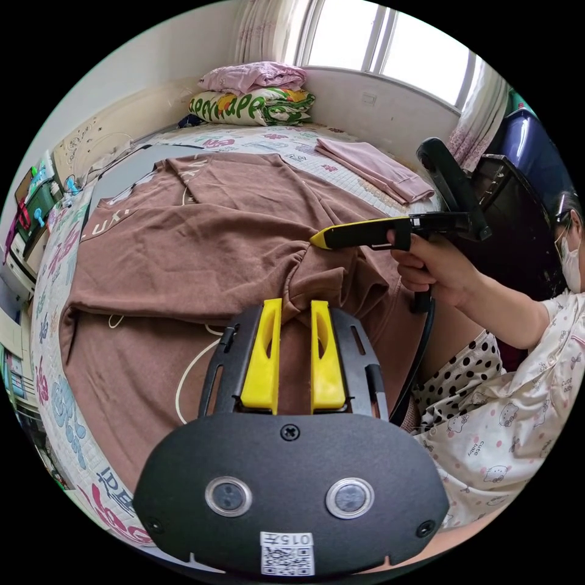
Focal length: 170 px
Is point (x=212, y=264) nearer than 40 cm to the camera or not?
yes
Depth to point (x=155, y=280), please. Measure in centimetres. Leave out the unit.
26.5
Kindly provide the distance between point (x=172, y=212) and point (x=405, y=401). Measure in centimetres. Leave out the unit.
87.5
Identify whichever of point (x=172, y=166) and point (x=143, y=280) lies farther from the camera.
point (x=172, y=166)
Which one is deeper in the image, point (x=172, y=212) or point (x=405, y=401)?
point (x=405, y=401)
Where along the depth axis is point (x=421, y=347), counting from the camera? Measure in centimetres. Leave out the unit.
27.9
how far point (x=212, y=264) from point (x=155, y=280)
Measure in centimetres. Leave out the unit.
12.4
